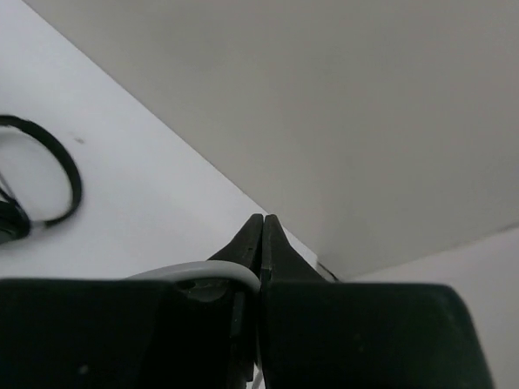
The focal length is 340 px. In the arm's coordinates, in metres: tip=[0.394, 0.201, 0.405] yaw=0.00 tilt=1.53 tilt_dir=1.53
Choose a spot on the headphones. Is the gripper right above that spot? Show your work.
Headphones: pixel (10, 223)
Spot straight below the gripper: (47, 348)
Gap right in the image ~ -0.089 m
Gap up in the image ~ 0.106 m
Image right, in the arm's axes = (cos(yaw), sin(yaw)) = (cos(0.00), sin(0.00)) = (1.000, 0.000)
Image up, in the arm's axes = (-sin(yaw), cos(yaw)) = (0.000, 1.000)
Move = gap right * image right + gap up * image up = -0.089 * (1.000, 0.000) + 0.106 * (0.000, 1.000) = (-0.089, 0.106) m
New position = tip + move = (0.394, 0.201) + (-0.089, 0.106) = (0.305, 0.307) m
Length of the move = sqrt((-0.089)**2 + 0.106**2) = 0.138 m
Lined up (within 0.02 m)? 0.138 >= 0.02, so no
